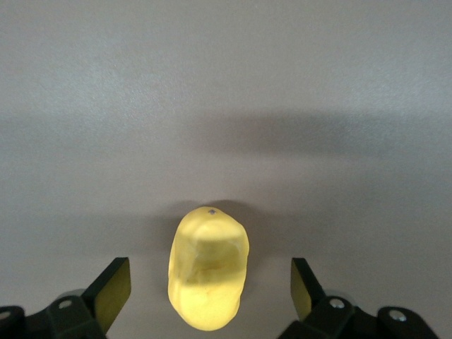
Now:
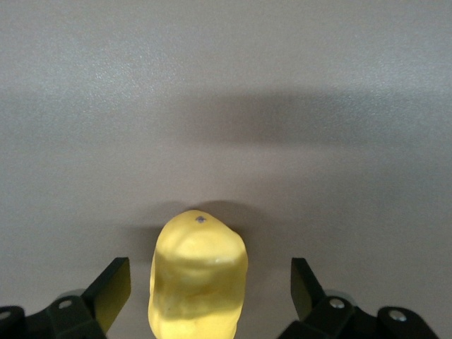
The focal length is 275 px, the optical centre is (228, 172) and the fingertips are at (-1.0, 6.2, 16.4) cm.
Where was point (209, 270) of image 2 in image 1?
[219, 250]
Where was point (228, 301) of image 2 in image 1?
[234, 275]
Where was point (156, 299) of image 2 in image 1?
[177, 274]
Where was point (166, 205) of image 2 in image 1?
[182, 203]
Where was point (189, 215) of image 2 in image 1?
[203, 209]
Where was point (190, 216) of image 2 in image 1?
[203, 210]
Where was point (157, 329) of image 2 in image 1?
[177, 300]
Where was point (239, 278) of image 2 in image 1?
[243, 257]
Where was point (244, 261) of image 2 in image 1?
[246, 246]
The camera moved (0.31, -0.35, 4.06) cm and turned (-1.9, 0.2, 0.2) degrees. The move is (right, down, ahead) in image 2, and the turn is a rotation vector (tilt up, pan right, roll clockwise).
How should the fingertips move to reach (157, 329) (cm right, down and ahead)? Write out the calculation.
In image 1: (177, 300)
Lens distortion: small
Without the rotation = (177, 300) rotated by (1.9, -0.2, -0.2) degrees = (177, 289)
Shift in y = 289 - 329 = -40 px
Pixels from centre = 289 - 172 = 117 px
Depth = (focal length · move down - pixels from centre · move ahead) / shift = (275 · (-0.35) - 117 · 4.06) / (-40) = (-96.25 - 475.02) / (-40) = -571.27 / (-40) = 14.3 cm
Right of the camera = (x - centre x) · depth / focal length = (157 - 228) · 14.3 / 275 = -3.7 cm
Down from the camera = (y - centre y) · depth / focal length = (329 - 172) · 14.3 / 275 = 8.2 cm
From the fingertips = (right, down, depth) - fingertips = (-3.7, 8.2, 14.3) - (-1.0, 6.2, 16.4) = (-2.7, 2.0, -2.1) cm
Between the fingers? maybe
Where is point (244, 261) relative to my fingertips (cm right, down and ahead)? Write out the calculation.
In image 1: (246, 246)
Lens distortion: small
Without the rotation = (246, 246) rotated by (1.9, -0.2, -0.2) degrees = (245, 236)
Shift in y = 236 - 261 = -25 px
Pixels from centre = 236 - 172 = 64 px
Depth = (focal length · move down - pixels from centre · move ahead) / shift = (275 · (-0.35) - 64 · 4.06) / (-25) = (-96.25 - 259.84) / (-25) = -356.09 / (-25) = 14.2 cm
Right of the camera = (x - centre x) · depth / focal length = (244 - 228) · 14.2 / 275 = 0.8 cm
Down from the camera = (y - centre y) · depth / focal length = (261 - 172) · 14.2 / 275 = 4.6 cm
From the fingertips = (right, down, depth) - fingertips = (0.8, 4.6, 14.2) - (-1.0, 6.2, 16.4) = (1.8, -1.6, -2.2) cm
Between the fingers? maybe
